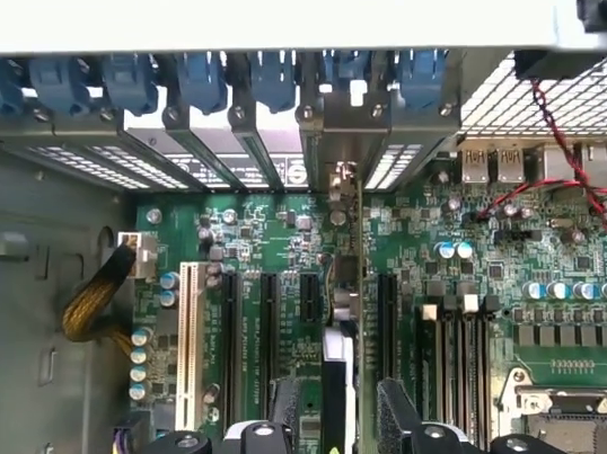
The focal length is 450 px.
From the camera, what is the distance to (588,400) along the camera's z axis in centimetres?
22.4

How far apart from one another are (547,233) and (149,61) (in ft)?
0.690

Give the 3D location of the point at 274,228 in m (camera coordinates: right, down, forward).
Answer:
(-0.016, 0.001, 0.240)

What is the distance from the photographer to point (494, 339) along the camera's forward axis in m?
0.230

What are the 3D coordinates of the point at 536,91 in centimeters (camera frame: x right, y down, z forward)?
(6.4, -3.7, 12.2)

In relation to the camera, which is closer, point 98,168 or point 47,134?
point 47,134

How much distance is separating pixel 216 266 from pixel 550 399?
18.4 cm

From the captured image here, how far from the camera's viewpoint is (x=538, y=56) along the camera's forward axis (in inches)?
3.95

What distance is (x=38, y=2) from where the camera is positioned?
93mm

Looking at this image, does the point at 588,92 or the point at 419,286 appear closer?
the point at 588,92

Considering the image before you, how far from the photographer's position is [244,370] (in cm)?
23.3

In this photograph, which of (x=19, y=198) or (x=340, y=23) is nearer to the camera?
(x=340, y=23)

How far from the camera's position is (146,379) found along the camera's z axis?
0.232 meters

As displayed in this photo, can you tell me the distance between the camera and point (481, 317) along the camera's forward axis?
0.222 metres

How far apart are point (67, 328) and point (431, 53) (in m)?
0.164

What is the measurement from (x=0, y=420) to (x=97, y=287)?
0.054m

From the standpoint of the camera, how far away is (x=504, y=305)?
0.232 metres

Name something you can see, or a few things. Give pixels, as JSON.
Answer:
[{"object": "gpu", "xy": [339, 385]}]
